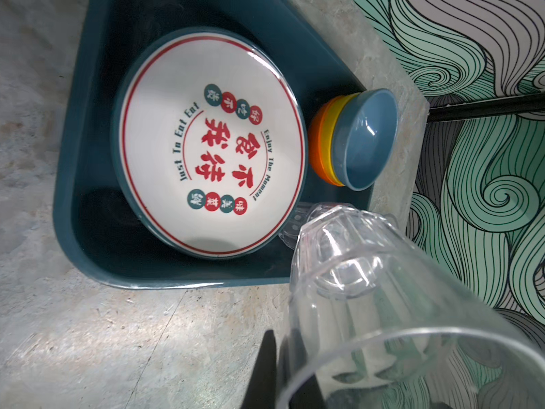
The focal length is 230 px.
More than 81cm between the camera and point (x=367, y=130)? no
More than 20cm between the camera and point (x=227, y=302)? yes
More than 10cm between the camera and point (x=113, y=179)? yes
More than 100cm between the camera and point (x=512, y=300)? no
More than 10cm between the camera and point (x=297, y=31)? yes
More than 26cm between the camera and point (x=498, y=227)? yes
